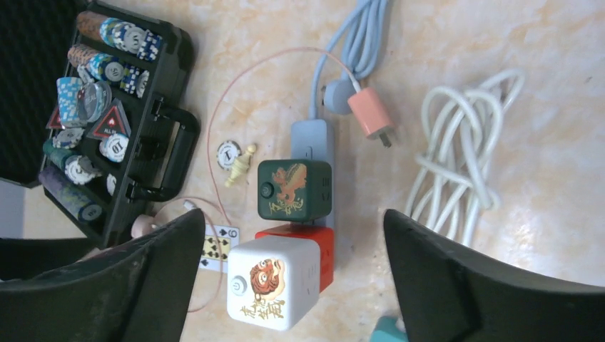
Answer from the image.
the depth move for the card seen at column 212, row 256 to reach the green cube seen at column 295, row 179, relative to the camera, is closer
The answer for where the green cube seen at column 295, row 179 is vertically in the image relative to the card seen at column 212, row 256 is up.
